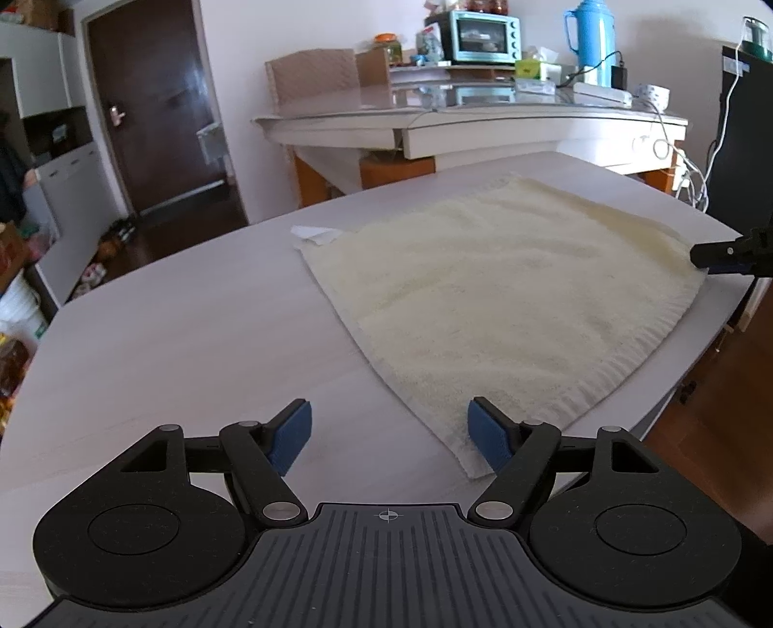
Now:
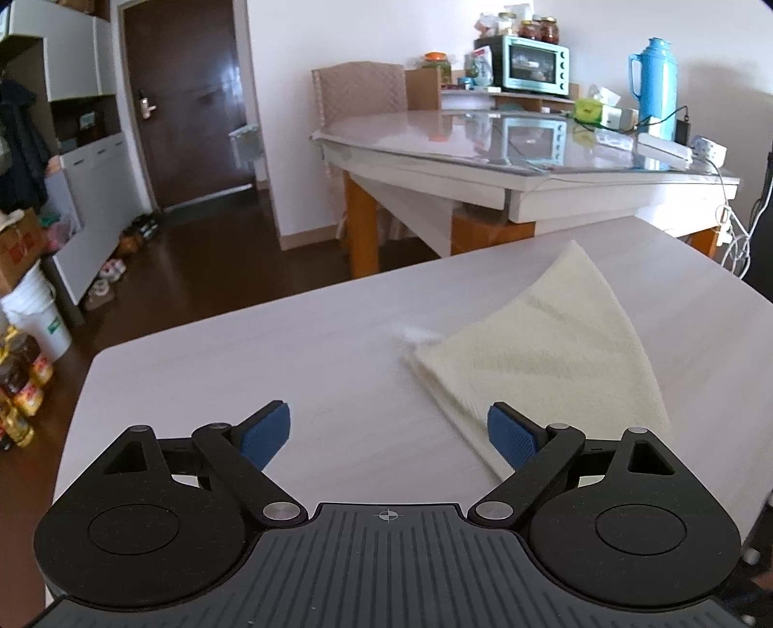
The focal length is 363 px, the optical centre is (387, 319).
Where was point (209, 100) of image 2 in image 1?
[176, 102]
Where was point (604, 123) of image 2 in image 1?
[543, 80]
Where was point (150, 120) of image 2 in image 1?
[120, 127]
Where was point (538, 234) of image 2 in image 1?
[440, 170]
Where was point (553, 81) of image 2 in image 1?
[505, 51]
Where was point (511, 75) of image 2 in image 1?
[461, 48]
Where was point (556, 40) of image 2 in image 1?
[505, 11]
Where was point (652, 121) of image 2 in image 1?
[586, 69]
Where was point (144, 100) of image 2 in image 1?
[113, 109]
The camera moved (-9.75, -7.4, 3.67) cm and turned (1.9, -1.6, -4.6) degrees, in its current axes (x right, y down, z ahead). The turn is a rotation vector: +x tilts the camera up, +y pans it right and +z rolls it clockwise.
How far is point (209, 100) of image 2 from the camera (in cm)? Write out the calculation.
Same point in image 1: (176, 102)
Lens distortion: too large to triangulate
Depth ≈ 235.8 cm
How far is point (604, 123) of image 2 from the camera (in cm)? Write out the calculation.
Same point in image 1: (543, 80)
Lens distortion: too large to triangulate
Depth ≈ 82.7 cm
